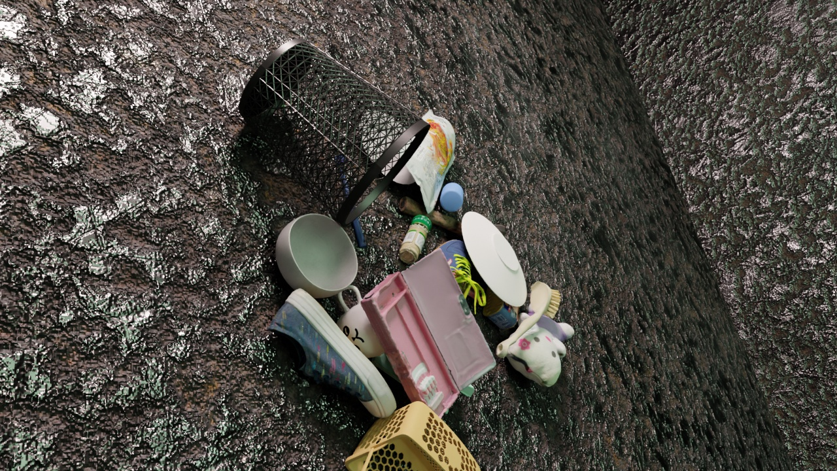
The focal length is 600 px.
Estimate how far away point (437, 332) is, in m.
0.929
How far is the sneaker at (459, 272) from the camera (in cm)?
117.0
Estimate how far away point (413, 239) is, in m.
1.145
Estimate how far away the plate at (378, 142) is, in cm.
124.8
